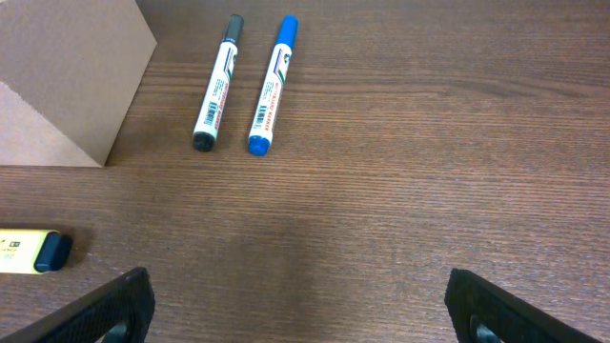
I'm aiming for the yellow highlighter: left or right from here? left
how far sideways is the box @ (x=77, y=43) from the tool tip
In inches, please. Count right as positive. -5.6
How far forward is the box, measured from the fingertips along where the gripper points in inches? 5.3
What depth does the camera see the yellow highlighter at in inches? 7.0
How far above or below the gripper's pointing line does the box sit in the in-hand camera in inches? Count up as positive. 2.5
